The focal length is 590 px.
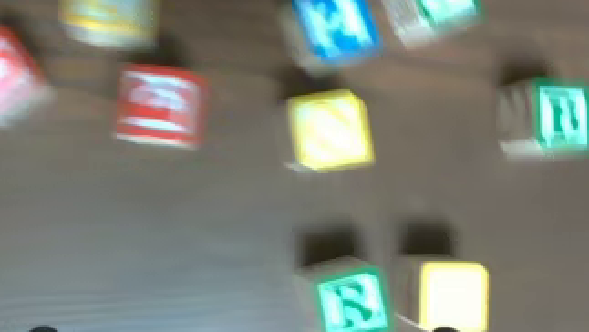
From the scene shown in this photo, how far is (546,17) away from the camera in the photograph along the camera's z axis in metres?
0.323

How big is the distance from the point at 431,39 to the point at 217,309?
17.0 centimetres

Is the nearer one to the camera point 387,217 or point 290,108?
point 290,108

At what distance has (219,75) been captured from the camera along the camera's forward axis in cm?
27.9

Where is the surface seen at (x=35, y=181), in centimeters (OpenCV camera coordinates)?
(-11.7, 0.7, 25.7)

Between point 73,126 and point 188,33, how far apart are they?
6.9 centimetres

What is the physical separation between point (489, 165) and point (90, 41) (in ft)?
0.673

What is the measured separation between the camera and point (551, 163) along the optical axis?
0.320 m

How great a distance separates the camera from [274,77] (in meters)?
0.285

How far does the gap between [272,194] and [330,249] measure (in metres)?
0.039

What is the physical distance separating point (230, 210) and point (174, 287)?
1.72 inches

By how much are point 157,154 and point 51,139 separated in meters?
0.048

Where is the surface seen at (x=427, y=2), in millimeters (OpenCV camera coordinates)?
(59, -74, 273)

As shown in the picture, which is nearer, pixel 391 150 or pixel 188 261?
pixel 188 261

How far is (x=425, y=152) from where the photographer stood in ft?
0.994

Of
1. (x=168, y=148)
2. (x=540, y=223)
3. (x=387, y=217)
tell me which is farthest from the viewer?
(x=540, y=223)

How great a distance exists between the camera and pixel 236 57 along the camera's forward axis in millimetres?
281

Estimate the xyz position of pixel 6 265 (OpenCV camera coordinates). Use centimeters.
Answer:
(-12.8, 4.4, 25.2)

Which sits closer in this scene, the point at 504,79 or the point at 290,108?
the point at 290,108

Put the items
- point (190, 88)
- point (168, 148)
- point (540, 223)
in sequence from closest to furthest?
point (190, 88)
point (168, 148)
point (540, 223)

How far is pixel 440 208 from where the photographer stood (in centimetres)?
30.4

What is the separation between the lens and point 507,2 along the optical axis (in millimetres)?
318

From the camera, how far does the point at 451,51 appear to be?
0.308 meters
